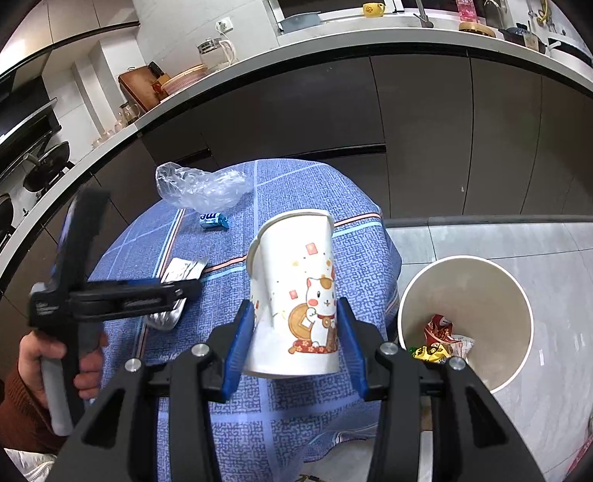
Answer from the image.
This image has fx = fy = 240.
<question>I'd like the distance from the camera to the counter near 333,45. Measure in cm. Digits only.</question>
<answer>50.8</answer>
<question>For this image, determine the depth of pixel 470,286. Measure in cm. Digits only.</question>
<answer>28.6</answer>
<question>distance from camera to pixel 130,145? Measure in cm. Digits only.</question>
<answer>83.0</answer>
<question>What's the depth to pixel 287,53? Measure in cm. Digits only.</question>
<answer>55.3</answer>
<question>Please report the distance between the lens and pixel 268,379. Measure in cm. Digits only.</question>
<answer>14.9</answer>
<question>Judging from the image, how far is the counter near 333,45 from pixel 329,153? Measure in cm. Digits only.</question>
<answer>39.0</answer>
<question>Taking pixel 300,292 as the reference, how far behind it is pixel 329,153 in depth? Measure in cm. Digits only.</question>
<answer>69.1</answer>
